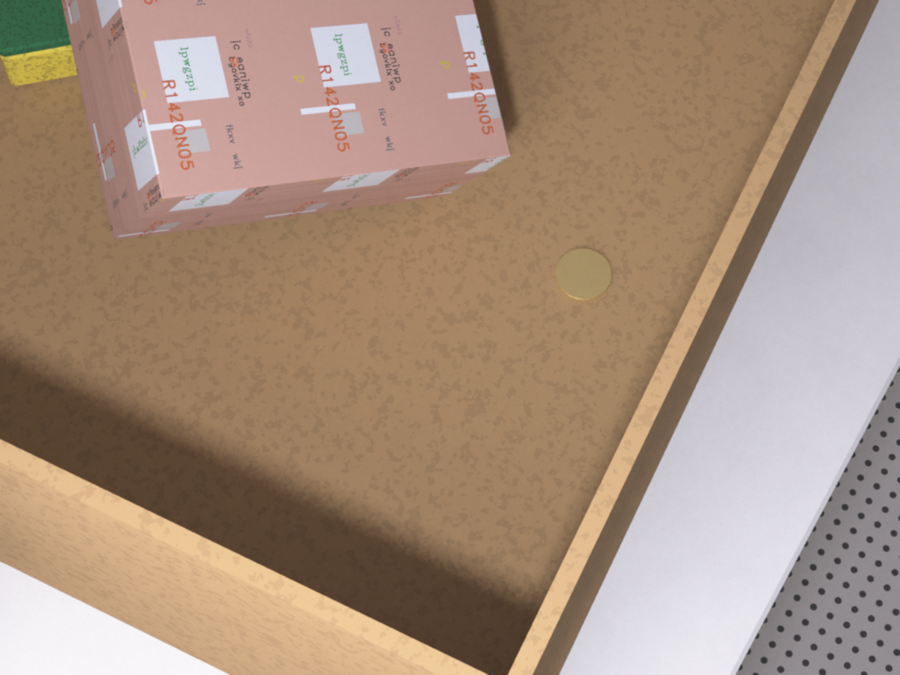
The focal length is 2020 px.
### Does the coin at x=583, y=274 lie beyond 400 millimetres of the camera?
Yes.

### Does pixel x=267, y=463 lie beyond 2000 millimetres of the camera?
No.

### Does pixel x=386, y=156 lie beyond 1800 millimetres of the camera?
No.

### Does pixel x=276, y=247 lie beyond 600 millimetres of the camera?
Yes.

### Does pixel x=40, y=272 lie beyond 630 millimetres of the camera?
Yes.

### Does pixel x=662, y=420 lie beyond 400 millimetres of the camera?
Yes.

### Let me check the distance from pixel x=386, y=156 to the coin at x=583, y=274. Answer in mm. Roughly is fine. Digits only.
115

